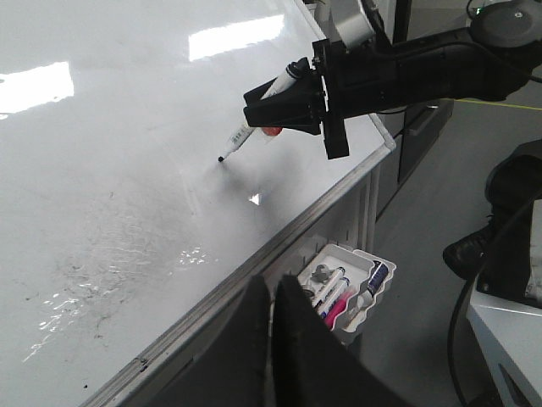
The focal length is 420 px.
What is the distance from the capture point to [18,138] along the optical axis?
33.2 cm

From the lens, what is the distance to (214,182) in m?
0.44

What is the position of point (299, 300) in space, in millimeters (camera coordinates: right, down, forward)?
(6, 26, 95)

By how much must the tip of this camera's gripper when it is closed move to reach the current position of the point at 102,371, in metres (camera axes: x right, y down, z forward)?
(-0.122, 0.101, 0.189)

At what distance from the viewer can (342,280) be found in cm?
63.8

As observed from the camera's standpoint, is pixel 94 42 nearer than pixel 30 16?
No

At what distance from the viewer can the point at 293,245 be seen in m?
0.48

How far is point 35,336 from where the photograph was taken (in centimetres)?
28.8

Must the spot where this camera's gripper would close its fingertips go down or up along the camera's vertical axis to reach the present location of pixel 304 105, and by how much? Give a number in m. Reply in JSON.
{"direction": "up", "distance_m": 0.105}

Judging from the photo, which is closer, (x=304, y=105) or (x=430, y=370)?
(x=304, y=105)

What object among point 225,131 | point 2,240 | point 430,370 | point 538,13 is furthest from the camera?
point 430,370

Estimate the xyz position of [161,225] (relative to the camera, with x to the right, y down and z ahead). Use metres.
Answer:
(-0.101, 0.036, 0.383)

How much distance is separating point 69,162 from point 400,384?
49.77 inches

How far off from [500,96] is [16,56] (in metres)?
0.41

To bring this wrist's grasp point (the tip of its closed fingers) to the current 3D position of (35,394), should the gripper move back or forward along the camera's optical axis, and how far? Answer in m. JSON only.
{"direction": "forward", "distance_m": 0.159}

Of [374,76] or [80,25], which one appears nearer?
[374,76]

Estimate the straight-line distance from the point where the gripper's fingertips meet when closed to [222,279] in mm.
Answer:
294

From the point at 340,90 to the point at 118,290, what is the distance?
0.808ft

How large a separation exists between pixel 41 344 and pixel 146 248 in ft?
0.35

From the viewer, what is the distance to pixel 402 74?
0.35 meters

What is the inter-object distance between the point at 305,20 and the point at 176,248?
1.561 ft

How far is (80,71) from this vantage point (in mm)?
390

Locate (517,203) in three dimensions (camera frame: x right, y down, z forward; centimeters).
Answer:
(27.6, 1.9, 47.3)

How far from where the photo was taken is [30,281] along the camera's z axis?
30.0 centimetres

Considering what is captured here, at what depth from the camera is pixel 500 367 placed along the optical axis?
491 mm

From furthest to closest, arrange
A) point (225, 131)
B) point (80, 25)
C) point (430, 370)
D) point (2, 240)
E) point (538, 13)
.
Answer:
point (430, 370) > point (225, 131) > point (80, 25) > point (538, 13) > point (2, 240)

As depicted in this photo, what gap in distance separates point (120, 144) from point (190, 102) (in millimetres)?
106
